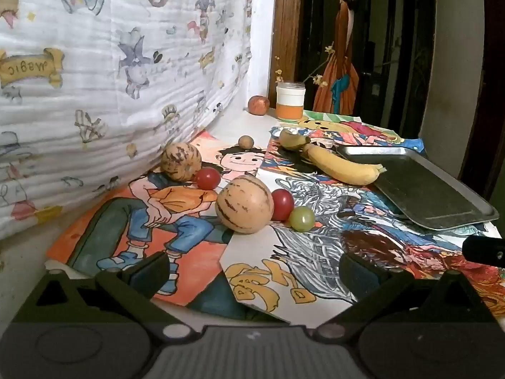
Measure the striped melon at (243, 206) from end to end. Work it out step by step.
Physical size ≈ 5.1 cm
Edges: (224, 225), (266, 186)
Size in pixels = √((266 - 224)² + (225 - 186)²) = 57 px
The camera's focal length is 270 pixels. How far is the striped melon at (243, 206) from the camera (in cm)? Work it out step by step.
Distance = focal length × physical size / size in pixels = 270 × 5.1 / 57 = 24.2 cm
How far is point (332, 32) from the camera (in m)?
1.02
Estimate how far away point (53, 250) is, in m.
0.18
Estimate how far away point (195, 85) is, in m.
0.37
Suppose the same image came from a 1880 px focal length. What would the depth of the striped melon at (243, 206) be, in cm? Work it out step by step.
Distance = focal length × physical size / size in pixels = 1880 × 5.1 / 57 = 168.2 cm
